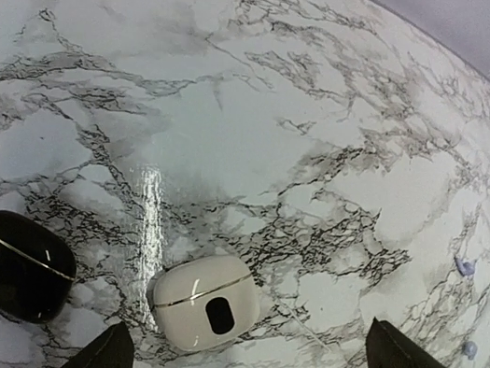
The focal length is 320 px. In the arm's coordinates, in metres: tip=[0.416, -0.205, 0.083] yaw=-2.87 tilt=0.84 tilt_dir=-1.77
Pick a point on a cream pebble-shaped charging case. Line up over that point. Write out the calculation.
Cream pebble-shaped charging case: pixel (206, 304)
Spot straight below the gripper: (200, 322)
Error right in the picture ≈ 0.002 m
Error up in the picture ≈ 0.009 m
Picture right, in the arm's axes = (cos(yaw), sin(yaw)) = (cos(-2.87), sin(-2.87)) = (-0.963, -0.268)
Picture up, in the arm's axes = (-sin(yaw), cos(yaw)) = (0.268, -0.963)
Move = error right · picture right + error up · picture up = 0.002 · (-0.963, -0.268) + 0.009 · (0.268, -0.963) = (0.000, -0.009) m
Goal = tip + move = (0.416, -0.205) + (0.000, -0.009) = (0.416, -0.214) m
Distance to move = √(0.000² + (-0.009)²) = 0.009 m
Lined up to begin with (within 0.02 m)? 0.009 < 0.02, so yes
